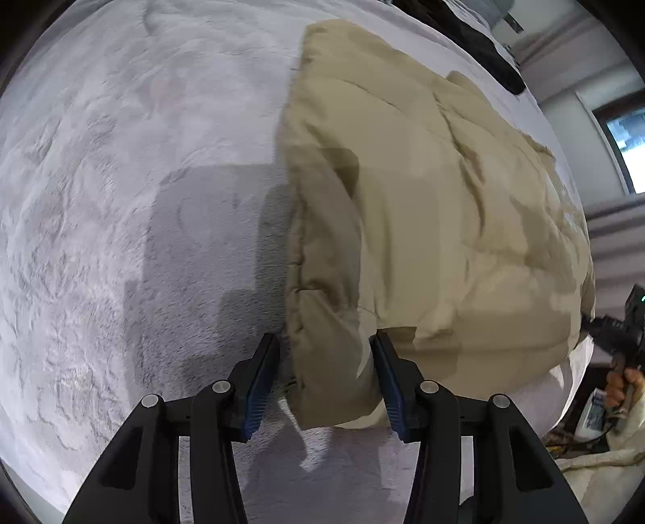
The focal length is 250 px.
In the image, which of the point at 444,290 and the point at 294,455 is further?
the point at 444,290

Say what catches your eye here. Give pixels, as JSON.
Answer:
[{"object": "beige padded garment", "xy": [443, 222]}, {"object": "jacket", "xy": [443, 201]}, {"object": "pale grey blanket", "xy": [100, 201]}]

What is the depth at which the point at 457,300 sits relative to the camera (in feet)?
0.515

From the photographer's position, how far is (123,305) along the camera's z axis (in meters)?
0.102

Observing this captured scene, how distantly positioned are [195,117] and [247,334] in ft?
0.488

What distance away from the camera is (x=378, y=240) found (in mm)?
131

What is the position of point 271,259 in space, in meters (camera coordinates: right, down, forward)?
(-0.029, -0.009, 0.135)

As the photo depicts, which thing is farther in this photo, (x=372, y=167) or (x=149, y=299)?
(x=372, y=167)

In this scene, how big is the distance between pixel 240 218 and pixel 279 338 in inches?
2.76

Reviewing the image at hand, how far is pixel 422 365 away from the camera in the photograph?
143 mm

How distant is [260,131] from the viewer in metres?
0.145

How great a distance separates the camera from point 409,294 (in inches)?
5.47

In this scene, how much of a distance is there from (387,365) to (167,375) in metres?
0.110

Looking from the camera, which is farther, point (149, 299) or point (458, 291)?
point (458, 291)

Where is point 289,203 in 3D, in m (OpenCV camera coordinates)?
(-0.021, -0.043, 0.143)

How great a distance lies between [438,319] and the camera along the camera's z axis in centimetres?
15.0

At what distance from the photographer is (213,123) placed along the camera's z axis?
134mm

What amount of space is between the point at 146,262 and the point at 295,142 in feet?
0.353
